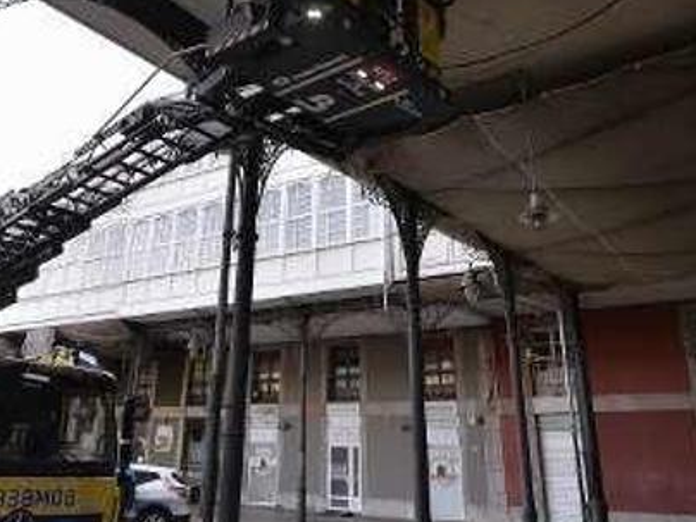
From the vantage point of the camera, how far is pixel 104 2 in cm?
641

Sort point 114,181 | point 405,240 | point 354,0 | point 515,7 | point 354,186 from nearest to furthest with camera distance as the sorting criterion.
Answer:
point 354,0, point 515,7, point 114,181, point 405,240, point 354,186

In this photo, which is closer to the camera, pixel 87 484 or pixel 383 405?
pixel 87 484

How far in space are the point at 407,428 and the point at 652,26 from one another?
17970mm

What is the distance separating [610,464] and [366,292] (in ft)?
24.9

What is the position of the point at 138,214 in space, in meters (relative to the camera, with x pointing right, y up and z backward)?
(-7.44, 1.67, -25.12)

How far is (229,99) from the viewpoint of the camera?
4662 millimetres

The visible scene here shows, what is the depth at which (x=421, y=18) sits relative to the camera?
4.72 m

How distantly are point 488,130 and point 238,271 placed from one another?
340 centimetres

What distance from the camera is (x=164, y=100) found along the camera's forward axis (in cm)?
690

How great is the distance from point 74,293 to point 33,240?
59.0 feet

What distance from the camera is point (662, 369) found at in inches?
751

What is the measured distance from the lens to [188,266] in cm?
2320

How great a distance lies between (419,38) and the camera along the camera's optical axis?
4.61m

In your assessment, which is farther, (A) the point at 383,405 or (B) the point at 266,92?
(A) the point at 383,405

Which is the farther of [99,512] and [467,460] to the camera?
[467,460]

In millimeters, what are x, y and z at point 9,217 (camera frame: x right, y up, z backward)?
(-4067, 520, -8398)

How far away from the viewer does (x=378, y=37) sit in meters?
4.07

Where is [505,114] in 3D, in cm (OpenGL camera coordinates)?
(174, 164, -811)

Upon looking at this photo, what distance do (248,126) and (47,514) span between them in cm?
399

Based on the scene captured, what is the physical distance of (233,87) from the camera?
4.48 meters

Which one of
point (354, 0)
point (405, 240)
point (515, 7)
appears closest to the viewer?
point (354, 0)

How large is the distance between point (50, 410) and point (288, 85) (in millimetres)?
4378
